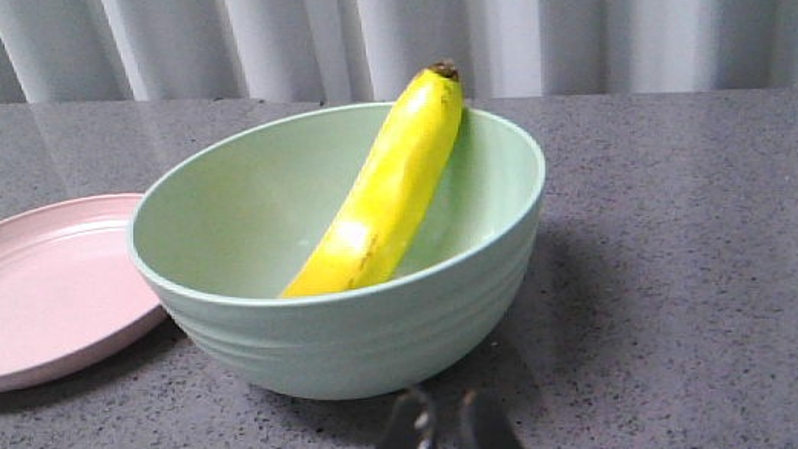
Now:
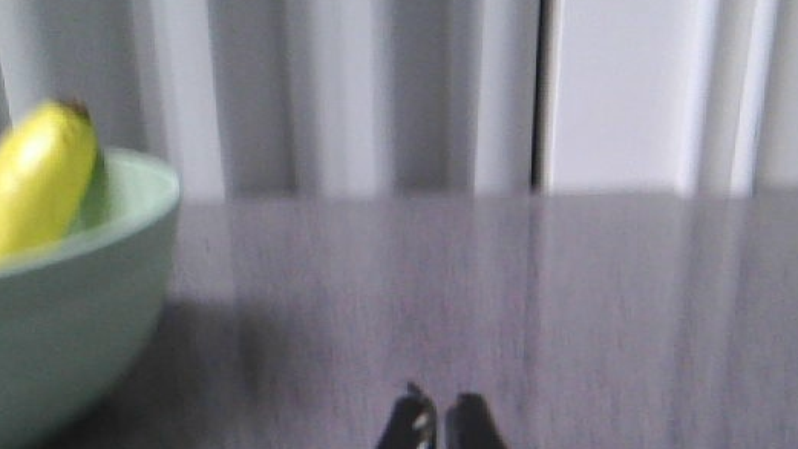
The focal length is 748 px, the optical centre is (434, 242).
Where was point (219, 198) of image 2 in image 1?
[537, 95]
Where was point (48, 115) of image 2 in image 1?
[427, 81]
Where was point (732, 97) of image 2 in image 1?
out of view
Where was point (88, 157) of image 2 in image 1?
[458, 114]
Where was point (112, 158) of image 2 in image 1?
[473, 108]
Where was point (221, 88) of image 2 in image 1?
out of view
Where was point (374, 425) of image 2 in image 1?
[706, 369]
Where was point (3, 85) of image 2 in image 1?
out of view
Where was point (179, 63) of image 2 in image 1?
out of view
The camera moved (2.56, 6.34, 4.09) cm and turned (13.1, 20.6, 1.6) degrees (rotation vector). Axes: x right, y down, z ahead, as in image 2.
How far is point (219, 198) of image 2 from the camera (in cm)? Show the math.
Same point in image 1: (537, 95)
Lens distortion: small
With the camera's turn undone = (537, 95) rotated by (-13.1, -20.6, -1.6) degrees = (262, 270)
Shift in y = 270 − 198 = 72 px
Pixels from centre = 270 − 242 = 28 px
Depth = (focal length × move down − pixels from centre × move ahead) / shift = (748 × 6.34 − 28 × 4.09) / 72 = (4742.32 − 114.52) / 72 = 4627.8 / 72 = 64.3 cm
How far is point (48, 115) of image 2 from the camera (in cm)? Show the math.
Same point in image 1: (427, 81)
Lens distortion: small
With the camera's turn undone = (427, 81) rotated by (-13.1, -20.6, -1.6) degrees = (145, 255)
Shift in y = 255 − 115 = 140 px
Pixels from centre = 255 − 242 = 13 px
Depth = (focal length × move down − pixels from centre × move ahead) / shift = (748 × 6.34 − 13 × 4.09) / 140 = (4742.32 − 53.17) / 140 = 4689.15 / 140 = 33.5 cm
